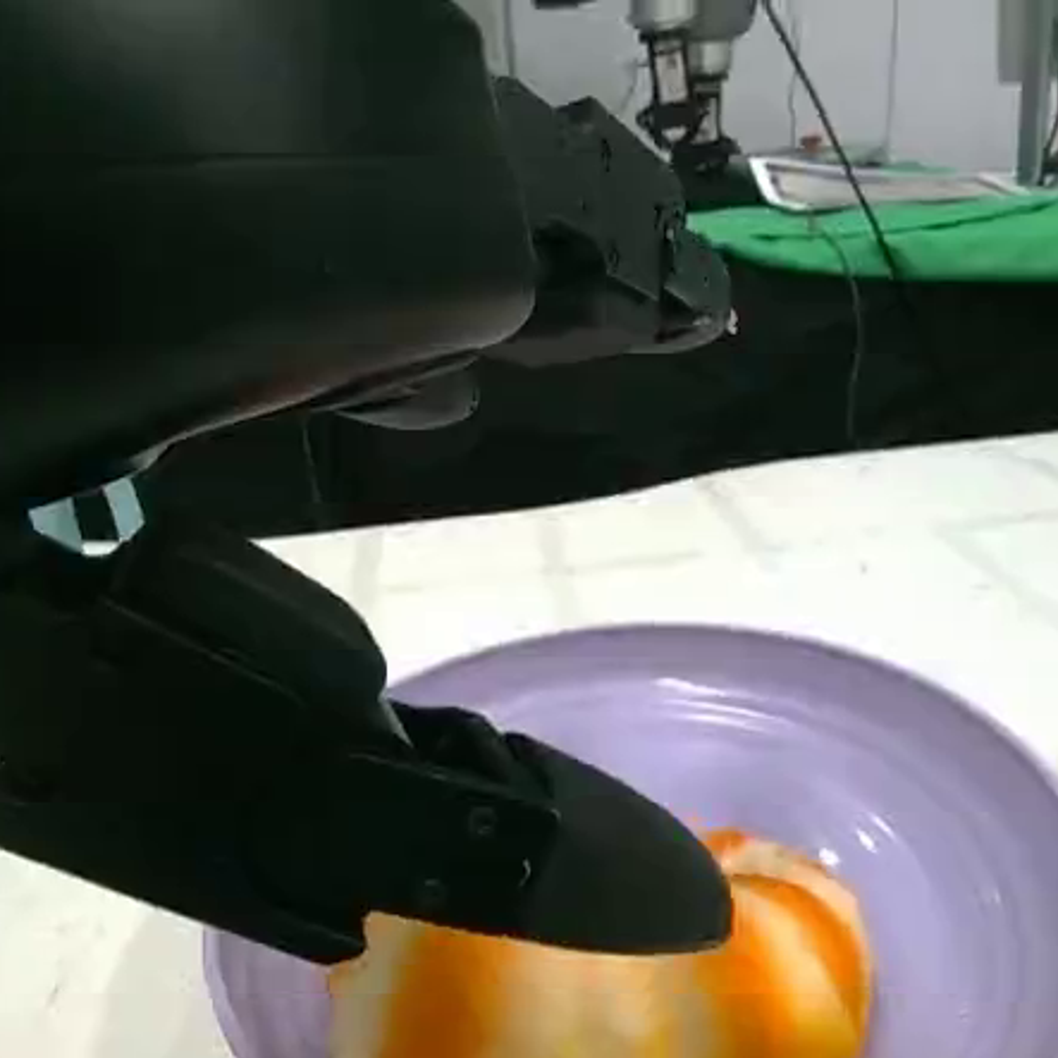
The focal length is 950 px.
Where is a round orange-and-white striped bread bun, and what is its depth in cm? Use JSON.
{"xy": [474, 1040], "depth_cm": 14.6}
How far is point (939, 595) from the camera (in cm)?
37.5
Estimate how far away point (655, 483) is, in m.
0.80
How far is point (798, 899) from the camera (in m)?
0.17
